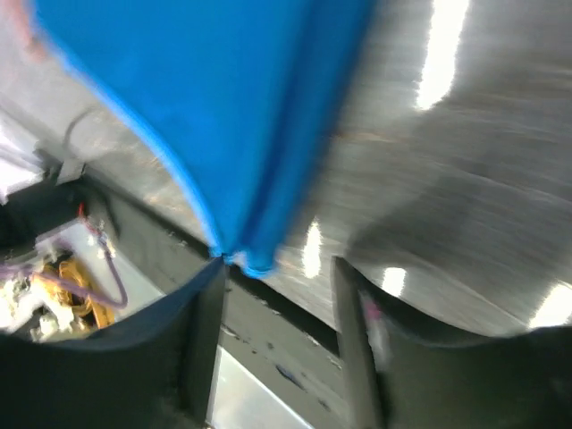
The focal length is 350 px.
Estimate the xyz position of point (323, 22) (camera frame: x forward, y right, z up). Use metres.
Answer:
(0.101, 0.012, 0.056)

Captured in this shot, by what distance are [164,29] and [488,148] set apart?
0.14 metres

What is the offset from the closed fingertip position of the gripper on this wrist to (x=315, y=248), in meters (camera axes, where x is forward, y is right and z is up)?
(0.014, 0.017, 0.006)

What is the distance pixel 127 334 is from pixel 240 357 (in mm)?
255

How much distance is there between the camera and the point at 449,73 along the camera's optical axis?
8.8 centimetres

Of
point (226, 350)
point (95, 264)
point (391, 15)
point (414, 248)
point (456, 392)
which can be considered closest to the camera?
point (456, 392)

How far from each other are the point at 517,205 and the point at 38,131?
513 mm

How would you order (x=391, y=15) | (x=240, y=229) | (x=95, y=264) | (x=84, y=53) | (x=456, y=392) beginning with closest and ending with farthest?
1. (x=456, y=392)
2. (x=391, y=15)
3. (x=240, y=229)
4. (x=84, y=53)
5. (x=95, y=264)

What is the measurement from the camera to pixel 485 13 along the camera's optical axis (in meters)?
0.08

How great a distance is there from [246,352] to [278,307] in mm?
93

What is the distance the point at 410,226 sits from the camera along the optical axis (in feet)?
0.39

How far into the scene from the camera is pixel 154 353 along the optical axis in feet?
0.20

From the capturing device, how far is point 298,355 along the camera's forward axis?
23.1cm

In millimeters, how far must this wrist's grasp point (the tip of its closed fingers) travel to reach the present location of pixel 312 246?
22

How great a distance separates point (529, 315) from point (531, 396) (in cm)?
8.8

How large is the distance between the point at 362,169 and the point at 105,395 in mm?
98

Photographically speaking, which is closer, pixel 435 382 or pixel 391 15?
pixel 435 382

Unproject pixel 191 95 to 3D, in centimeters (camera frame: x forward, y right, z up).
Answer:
(16.7, -4.4, 5.8)

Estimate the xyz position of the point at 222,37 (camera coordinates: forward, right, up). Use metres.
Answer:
(0.134, -0.024, 0.069)

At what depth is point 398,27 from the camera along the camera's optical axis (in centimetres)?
9.1

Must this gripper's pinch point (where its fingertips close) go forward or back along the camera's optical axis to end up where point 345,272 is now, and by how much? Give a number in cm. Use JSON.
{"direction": "back", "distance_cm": 2.6}

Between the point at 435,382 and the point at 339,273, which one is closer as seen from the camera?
the point at 435,382

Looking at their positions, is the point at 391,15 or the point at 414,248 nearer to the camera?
the point at 391,15

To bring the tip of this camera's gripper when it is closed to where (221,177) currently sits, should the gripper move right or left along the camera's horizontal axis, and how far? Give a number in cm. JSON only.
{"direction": "left", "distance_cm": 3.1}

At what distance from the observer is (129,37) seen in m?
0.18

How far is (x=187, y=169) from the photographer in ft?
0.66

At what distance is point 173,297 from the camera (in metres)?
0.10
